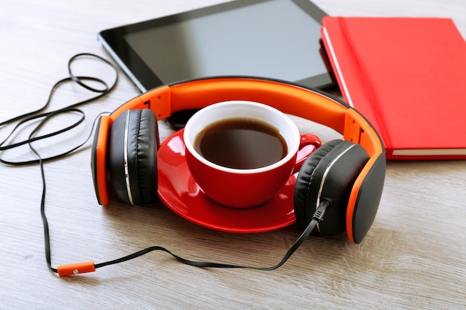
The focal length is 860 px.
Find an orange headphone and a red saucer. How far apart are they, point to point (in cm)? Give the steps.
Orange headphone: at (315, 179), depth ≈ 55.9 cm
Red saucer: at (212, 211), depth ≈ 59.7 cm
Gap across the image ≈ 7.2 cm
Depth gap = 59.7 − 55.9 = 3.8 cm
Straight-line distance = √(gap across the image² + depth gap²) = √(7.2² + 3.8²) = 8.1 cm
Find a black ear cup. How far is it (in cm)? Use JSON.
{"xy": [328, 184], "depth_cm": 55.8}
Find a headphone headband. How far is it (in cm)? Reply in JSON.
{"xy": [278, 101], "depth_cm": 66.5}
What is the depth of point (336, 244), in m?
0.595
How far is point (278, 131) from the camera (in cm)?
61.6
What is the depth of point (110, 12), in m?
0.853
